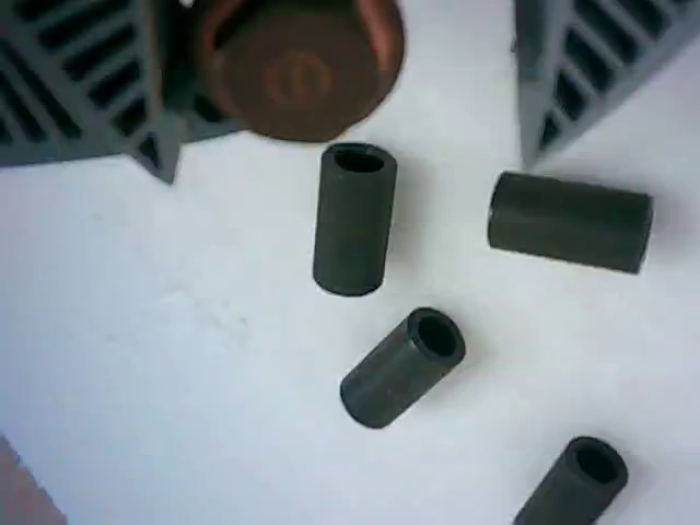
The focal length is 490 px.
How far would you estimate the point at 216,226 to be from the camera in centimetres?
26.0

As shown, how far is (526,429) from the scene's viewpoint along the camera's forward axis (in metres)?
0.25

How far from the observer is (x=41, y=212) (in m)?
0.25

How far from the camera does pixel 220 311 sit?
0.810 ft

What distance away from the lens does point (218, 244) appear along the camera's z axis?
0.847 ft

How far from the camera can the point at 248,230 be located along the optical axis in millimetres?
261

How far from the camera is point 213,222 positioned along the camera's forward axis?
26.0cm

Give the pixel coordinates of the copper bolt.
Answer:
[299, 65]

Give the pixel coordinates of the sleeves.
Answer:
(354,219)

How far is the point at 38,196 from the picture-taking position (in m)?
0.25
